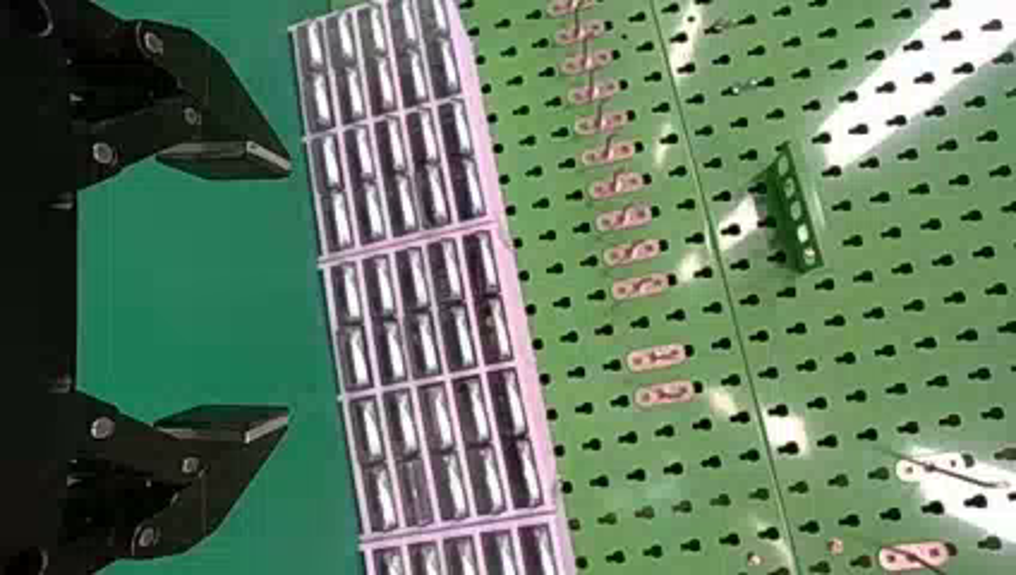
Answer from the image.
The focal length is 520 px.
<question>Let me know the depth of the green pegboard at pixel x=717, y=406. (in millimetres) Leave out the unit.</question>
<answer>693</answer>
